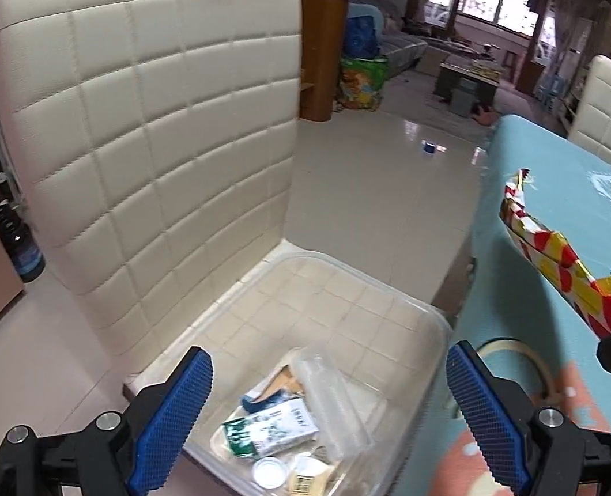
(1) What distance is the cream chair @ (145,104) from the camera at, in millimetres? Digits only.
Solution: 297
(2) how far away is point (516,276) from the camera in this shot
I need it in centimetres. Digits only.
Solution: 22.2
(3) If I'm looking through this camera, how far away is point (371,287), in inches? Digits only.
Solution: 19.4
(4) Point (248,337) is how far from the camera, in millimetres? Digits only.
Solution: 515
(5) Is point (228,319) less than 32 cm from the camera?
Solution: no
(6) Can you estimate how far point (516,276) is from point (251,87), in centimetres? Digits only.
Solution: 36.2
